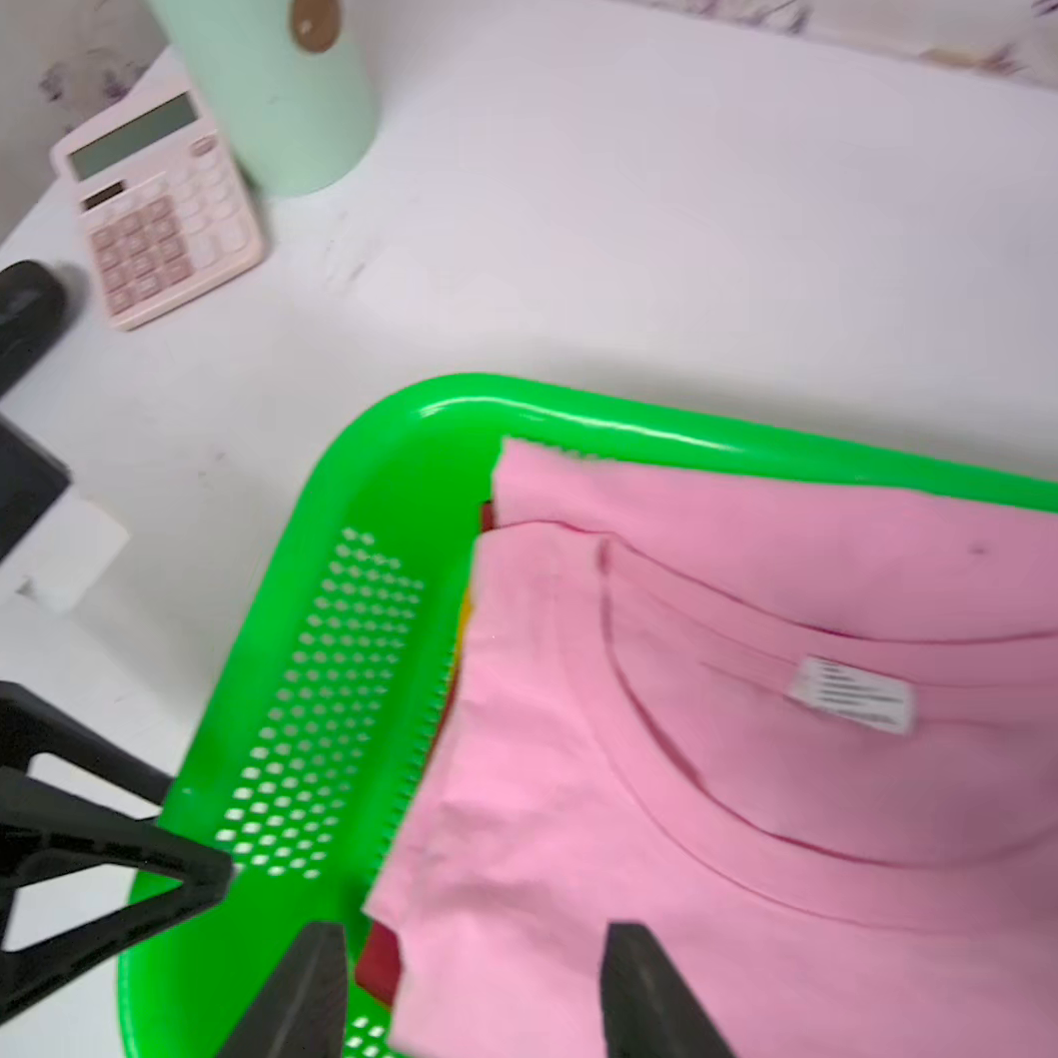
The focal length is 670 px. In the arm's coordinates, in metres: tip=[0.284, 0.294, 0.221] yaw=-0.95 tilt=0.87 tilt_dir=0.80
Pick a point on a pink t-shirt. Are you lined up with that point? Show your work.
Pink t-shirt: pixel (1011, 932)
Where the gripper would land if it went straight down: (549, 908)
Error right in the image ≈ 0.134 m
Error up in the image ≈ -0.004 m
Image right, in the arm's axes = (cos(yaw), sin(yaw)) = (cos(-0.95), sin(-0.95)) = (0.582, -0.813)
Image up, in the arm's axes = (-sin(yaw), cos(yaw)) = (0.813, 0.582)
Move = error right · image right + error up · image up = 0.134 · (0.582, -0.813) + (-0.004) · (0.813, 0.582) = (0.075, -0.111) m
New position = tip + move = (0.284, 0.294) + (0.075, -0.111) = (0.359, 0.183) m
Length of the move = √(0.075² + (-0.111)²) = 0.134 m
Lined up (within 0.02 m)? 0.134 ≥ 0.02, so no
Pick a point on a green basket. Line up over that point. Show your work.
Green basket: pixel (297, 782)
Where the gripper would land if it went straight down: (549, 908)
Error right in the image ≈ -0.099 m
Error up in the image ≈ 0.041 m
Image right, in the arm's axes = (cos(yaw), sin(yaw)) = (cos(-0.95), sin(-0.95)) = (0.582, -0.813)
Image up, in the arm's axes = (-sin(yaw), cos(yaw)) = (0.813, 0.582)
Move = error right · image right + error up · image up = -0.099 · (0.582, -0.813) + 0.041 · (0.813, 0.582) = (-0.024, 0.104) m
New position = tip + move = (0.284, 0.294) + (-0.024, 0.104) = (0.260, 0.398) m
Length of the move = √((-0.024)² + 0.104²) = 0.107 m
Lined up before the move (within 0.02 m)? 0.107 ≥ 0.02, so no
